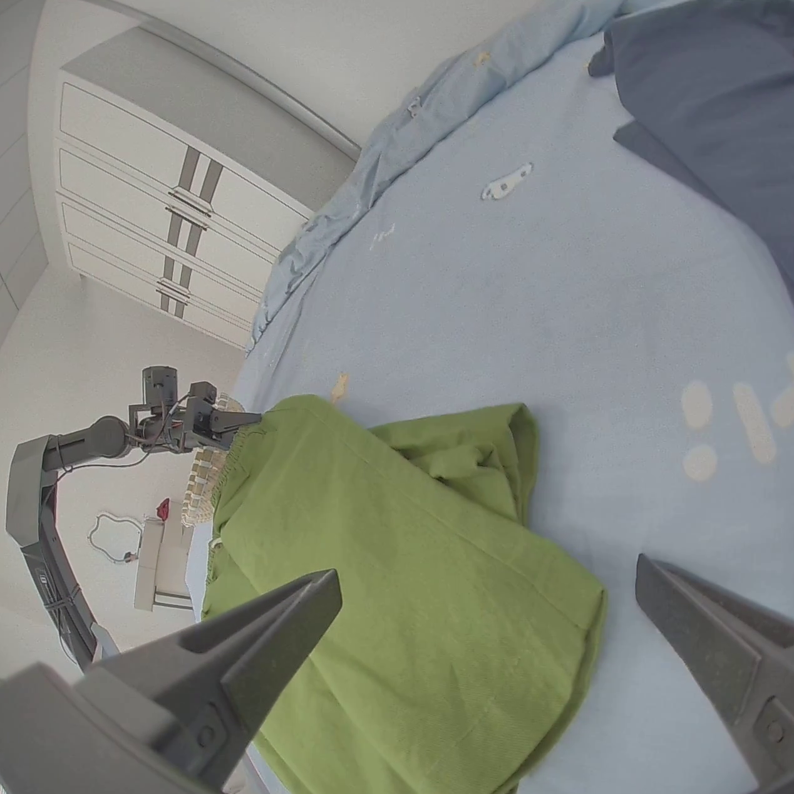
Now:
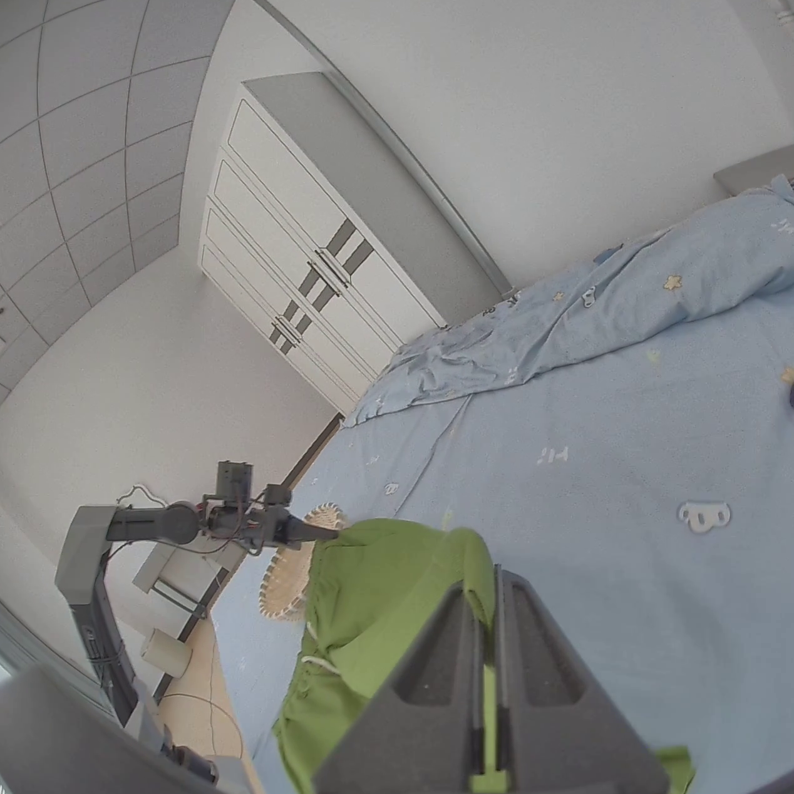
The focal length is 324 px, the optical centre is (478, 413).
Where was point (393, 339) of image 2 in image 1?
[271, 252]
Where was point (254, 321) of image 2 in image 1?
[141, 298]
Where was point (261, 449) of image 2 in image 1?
hidden
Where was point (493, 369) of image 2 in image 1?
[343, 214]
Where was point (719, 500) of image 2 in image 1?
[521, 165]
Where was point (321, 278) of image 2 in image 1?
[184, 219]
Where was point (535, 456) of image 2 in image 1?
[369, 247]
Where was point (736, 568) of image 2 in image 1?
[541, 198]
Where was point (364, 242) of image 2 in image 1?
[212, 162]
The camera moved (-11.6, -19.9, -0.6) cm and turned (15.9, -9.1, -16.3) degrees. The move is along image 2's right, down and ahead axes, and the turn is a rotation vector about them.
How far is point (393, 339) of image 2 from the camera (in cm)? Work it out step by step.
Match in image 1: (271, 252)
Lens distortion: too large to triangulate
Depth by eye ≈ 166.0 cm
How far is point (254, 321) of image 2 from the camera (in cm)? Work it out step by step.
Match in image 1: (141, 298)
Lens distortion: too large to triangulate
Depth by eye ≈ 208.5 cm
